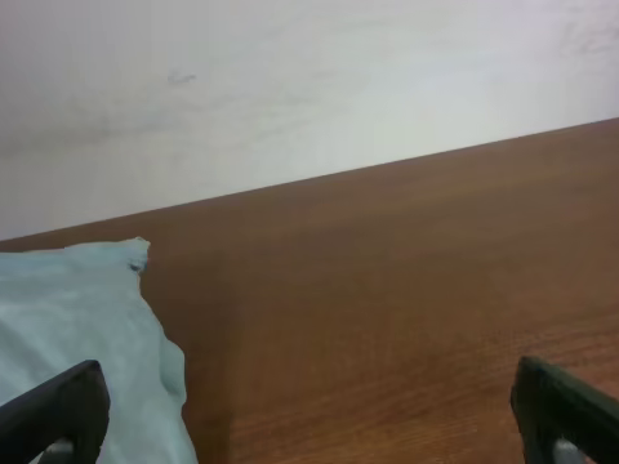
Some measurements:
Distance from the fingertips to the pale blue garment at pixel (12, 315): 214 mm.
